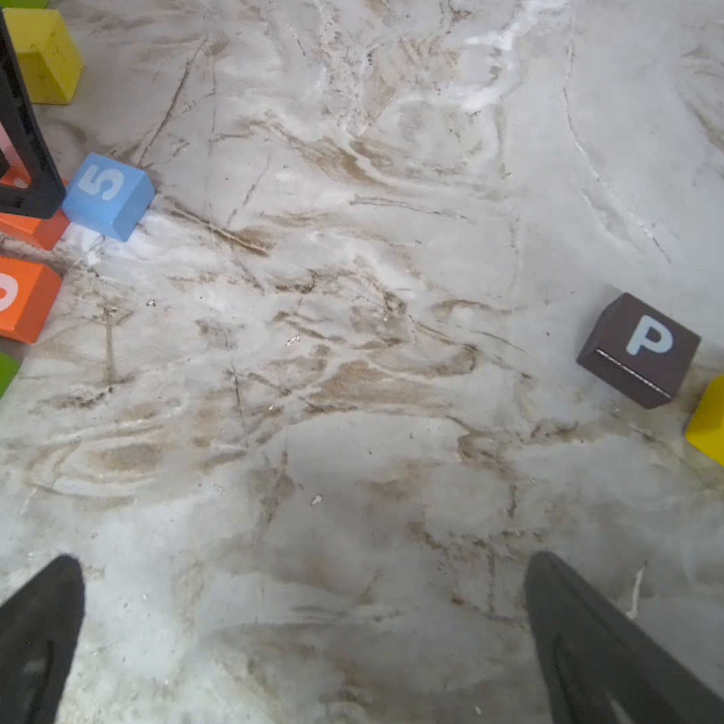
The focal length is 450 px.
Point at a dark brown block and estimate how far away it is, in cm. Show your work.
Pixel: (640, 349)
Opposite edges: (617, 389), (662, 314)
Apparent size = √((662 - 617)² + (389 - 314)²) = 87 px
True size ≈ 3.1 cm
Distance = focal length · true size / apparent size = 450 · 3.1 / 87 = 16.0 cm
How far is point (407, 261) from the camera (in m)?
0.202
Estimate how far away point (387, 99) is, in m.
0.238
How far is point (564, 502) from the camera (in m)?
0.164
